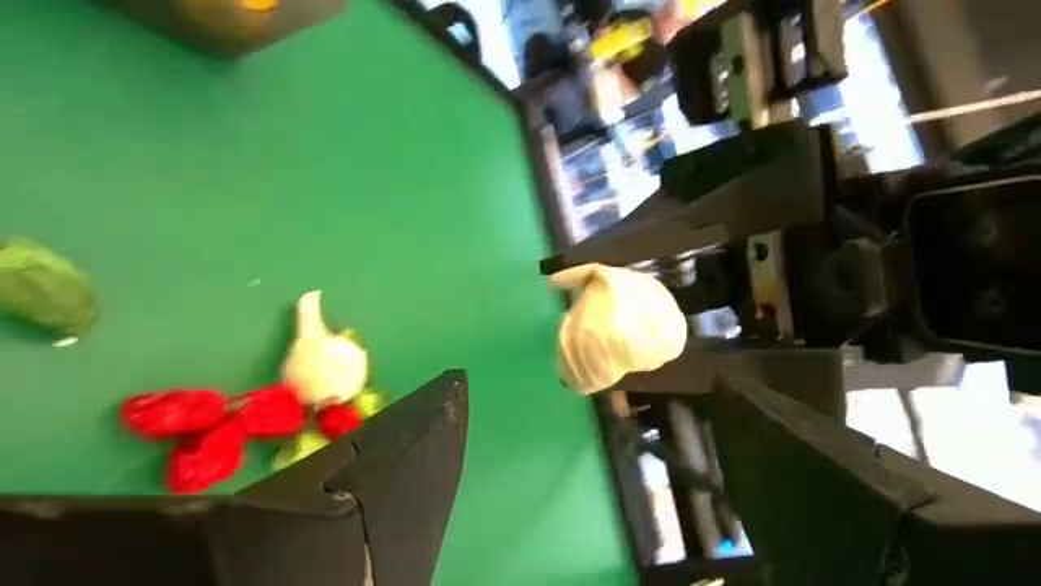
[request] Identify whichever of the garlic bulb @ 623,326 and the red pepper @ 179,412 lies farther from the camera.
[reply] the red pepper
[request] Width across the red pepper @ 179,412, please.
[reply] 0.019 m
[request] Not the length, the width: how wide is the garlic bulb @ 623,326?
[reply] 0.032 m
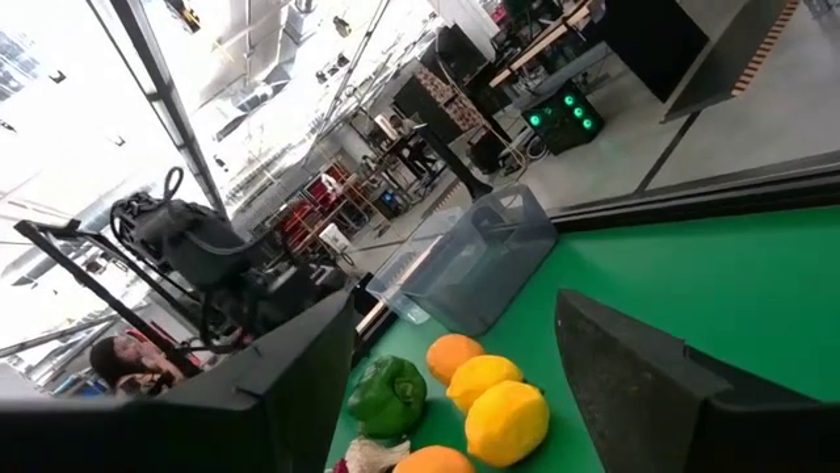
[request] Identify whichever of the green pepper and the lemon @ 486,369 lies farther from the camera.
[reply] the green pepper
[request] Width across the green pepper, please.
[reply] 0.076 m
